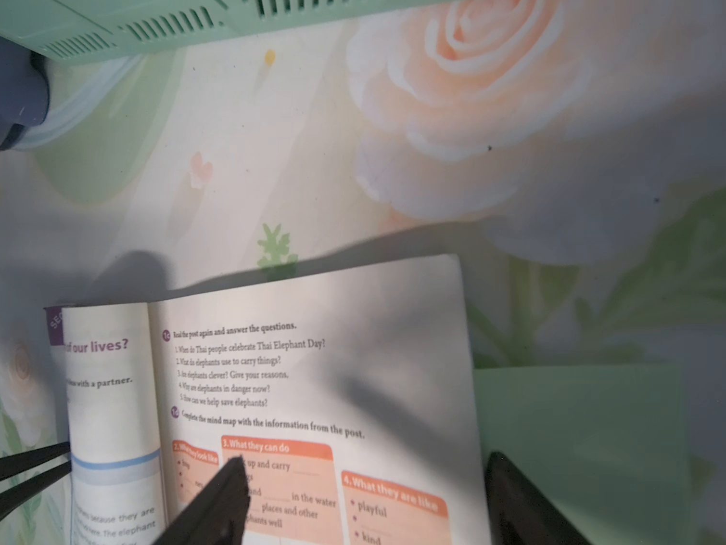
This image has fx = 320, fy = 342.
Prompt: For the fingertips, which is closer: the textbook page seen at (117,489) or the book seen at (312,375)?
Response: the book

